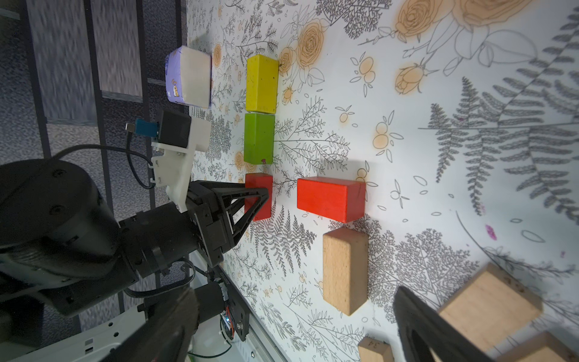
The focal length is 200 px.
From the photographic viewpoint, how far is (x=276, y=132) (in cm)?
26.9

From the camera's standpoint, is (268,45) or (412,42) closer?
(412,42)

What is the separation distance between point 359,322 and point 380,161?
0.144 metres

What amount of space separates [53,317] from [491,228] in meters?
0.847

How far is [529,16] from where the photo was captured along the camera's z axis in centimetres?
10.4

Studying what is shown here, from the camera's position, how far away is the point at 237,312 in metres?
0.393

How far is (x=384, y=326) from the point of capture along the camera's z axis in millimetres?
176

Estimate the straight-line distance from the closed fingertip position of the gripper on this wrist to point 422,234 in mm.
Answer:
110

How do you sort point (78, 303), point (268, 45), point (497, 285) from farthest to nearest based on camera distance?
point (268, 45), point (78, 303), point (497, 285)

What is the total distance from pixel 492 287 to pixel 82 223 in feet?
0.801

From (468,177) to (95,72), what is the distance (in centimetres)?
67.8

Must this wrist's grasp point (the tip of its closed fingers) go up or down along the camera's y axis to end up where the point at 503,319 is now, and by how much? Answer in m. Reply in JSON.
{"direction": "down", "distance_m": 0.018}

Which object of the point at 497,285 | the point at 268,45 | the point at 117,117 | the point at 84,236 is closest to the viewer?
the point at 497,285

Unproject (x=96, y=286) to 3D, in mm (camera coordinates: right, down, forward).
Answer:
(-159, 79, 164)

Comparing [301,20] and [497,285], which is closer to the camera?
[497,285]

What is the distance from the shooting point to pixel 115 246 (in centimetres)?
16.3

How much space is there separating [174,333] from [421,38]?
0.686 ft

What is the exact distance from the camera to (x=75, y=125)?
449mm

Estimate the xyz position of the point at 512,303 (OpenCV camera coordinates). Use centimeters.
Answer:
(11.6, 6.0, 10.6)

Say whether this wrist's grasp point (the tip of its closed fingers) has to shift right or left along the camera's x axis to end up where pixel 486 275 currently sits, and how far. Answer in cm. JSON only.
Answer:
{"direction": "right", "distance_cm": 10.8}

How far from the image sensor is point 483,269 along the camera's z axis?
0.117 meters

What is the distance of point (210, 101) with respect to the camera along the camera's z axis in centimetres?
43.5

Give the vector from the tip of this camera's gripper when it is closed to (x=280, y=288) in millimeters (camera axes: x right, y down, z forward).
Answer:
(-17, 91, 194)

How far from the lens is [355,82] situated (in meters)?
0.180

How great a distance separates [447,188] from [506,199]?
2.8cm

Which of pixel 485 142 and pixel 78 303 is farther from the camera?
pixel 78 303

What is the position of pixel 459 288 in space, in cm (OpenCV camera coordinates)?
(11.1, 6.6, 13.4)
